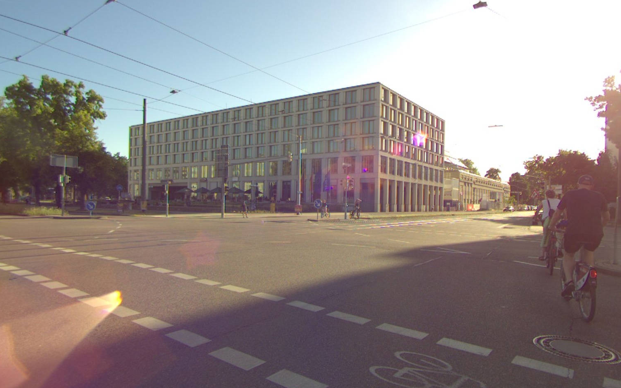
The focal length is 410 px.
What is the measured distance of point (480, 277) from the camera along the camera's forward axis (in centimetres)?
779

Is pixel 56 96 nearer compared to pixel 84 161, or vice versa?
pixel 84 161

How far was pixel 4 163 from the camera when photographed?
61110 mm

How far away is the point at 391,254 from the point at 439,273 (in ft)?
8.29

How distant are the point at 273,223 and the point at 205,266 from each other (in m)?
14.0

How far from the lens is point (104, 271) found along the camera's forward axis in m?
7.07

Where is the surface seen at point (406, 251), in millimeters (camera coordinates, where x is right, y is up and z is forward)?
(2633, -1511, 11164)

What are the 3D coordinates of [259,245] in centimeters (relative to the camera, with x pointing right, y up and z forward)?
(-146, -140, 1148)

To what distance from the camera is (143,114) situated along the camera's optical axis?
1747 inches

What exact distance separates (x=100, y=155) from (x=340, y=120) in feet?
151

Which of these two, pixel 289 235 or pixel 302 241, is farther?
pixel 289 235

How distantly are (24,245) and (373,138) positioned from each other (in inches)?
2676

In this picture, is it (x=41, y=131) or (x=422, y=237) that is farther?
(x=41, y=131)

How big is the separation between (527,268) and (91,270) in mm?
8853

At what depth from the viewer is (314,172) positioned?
74.5 meters

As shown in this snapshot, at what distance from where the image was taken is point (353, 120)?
78.1 meters

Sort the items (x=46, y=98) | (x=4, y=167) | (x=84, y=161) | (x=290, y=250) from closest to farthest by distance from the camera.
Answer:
(x=290, y=250) → (x=84, y=161) → (x=46, y=98) → (x=4, y=167)

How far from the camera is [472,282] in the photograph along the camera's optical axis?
287 inches

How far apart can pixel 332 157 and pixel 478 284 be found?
73517mm

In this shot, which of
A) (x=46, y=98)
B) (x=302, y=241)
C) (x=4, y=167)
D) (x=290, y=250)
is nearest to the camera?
(x=290, y=250)

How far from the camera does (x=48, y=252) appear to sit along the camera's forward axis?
9387mm

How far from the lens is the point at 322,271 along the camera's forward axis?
810cm

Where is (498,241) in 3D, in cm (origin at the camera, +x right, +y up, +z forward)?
(709, -172, 1552)
